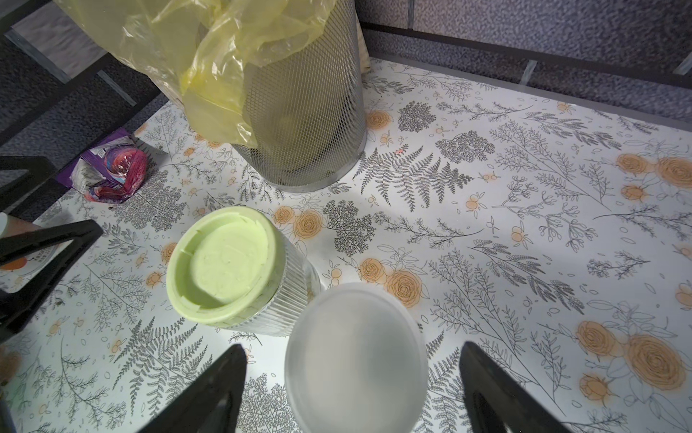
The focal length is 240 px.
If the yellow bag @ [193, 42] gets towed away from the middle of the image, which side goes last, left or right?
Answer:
right
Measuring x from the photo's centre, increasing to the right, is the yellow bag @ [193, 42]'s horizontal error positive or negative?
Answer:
negative
